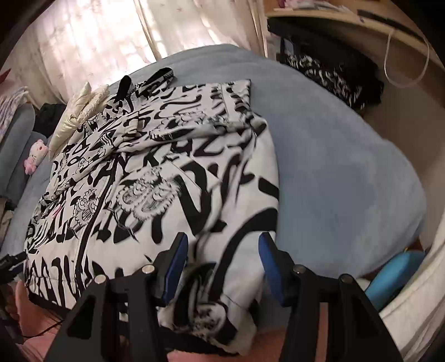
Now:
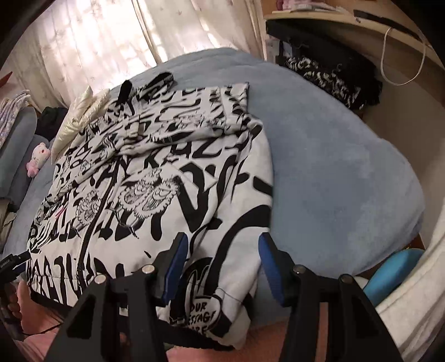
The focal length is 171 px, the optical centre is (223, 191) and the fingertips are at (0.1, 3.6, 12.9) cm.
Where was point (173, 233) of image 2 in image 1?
[174, 235]
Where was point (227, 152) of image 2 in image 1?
[230, 151]
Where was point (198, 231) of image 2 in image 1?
[201, 234]
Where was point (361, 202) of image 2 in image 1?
[364, 204]
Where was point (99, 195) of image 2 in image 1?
[97, 193]
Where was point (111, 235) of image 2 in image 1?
[110, 237]
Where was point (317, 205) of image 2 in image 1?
[321, 207]
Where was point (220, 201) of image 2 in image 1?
[224, 203]
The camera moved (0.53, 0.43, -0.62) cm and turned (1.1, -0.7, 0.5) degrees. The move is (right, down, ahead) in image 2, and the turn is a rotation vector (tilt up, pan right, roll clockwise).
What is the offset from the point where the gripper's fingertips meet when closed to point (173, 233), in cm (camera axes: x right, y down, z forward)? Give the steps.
Same point in image 1: (174, 235)
Lens distortion: small
With the camera's turn undone = (174, 235) rotated by (-1.1, 0.7, -0.5) degrees = (176, 239)
Shift in y = 239 - 233 = 6 px, too small to triangulate
Depth ≈ 14.2 cm
Right of the camera ≈ -4.4 cm
Down from the camera ≈ 3.7 cm
Offset = (right, down, depth) - fingertips = (-4.4, 3.7, 14.2) - (0.1, 3.6, 12.9) = (-4.5, 0.1, 1.3) cm
Between the fingers? maybe
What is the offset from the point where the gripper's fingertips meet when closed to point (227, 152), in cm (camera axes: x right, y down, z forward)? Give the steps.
Same point in image 1: (230, 151)
Lens distortion: small
With the camera's turn undone = (230, 151) rotated by (-1.1, 0.7, -0.5) degrees = (232, 154)
Shift in x = 232 - 227 = 5 px, too small to triangulate
Depth ≈ 21.0 cm
Right of the camera = (x - centre x) * depth / focal length = (227 - 223) * 21.0 / 171 = 0.5 cm
Down from the camera = (y - centre y) * depth / focal length = (152 - 191) * 21.0 / 171 = -4.8 cm
Offset = (right, down, depth) - fingertips = (0.5, -4.8, 21.0) - (0.1, 3.6, 12.9) = (0.4, -8.4, 8.1) cm
Between the fingers? no
